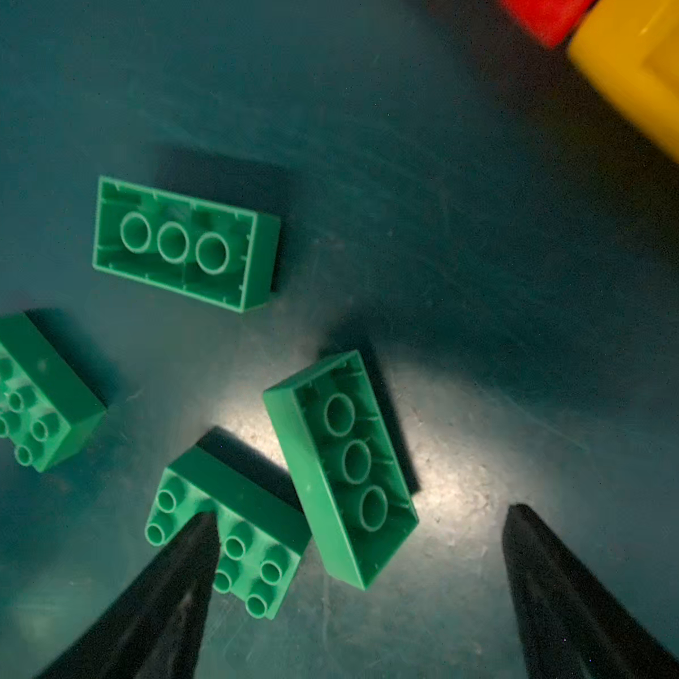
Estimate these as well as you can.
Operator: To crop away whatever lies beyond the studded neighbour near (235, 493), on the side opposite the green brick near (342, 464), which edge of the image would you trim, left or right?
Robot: Left
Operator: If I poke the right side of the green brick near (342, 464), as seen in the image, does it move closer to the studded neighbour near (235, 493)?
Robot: Yes
